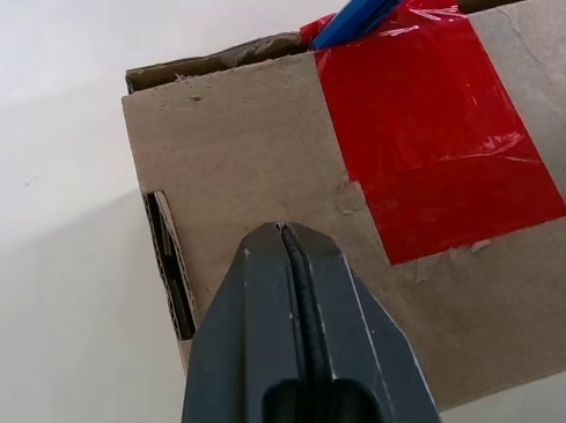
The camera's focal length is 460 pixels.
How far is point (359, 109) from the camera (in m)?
0.112
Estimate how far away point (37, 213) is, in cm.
16.5
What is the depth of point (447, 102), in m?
0.112
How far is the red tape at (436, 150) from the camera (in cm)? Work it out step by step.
Physical size ~ 5.6 cm
Endpoints: (378, 33), (481, 239)
Size in the image = sqrt((481 - 378)**2 + (239 - 33)**2) = 230 px
Depth = focal length * physical size / size in the image = 460 * 5.6 / 230 = 11.2 cm
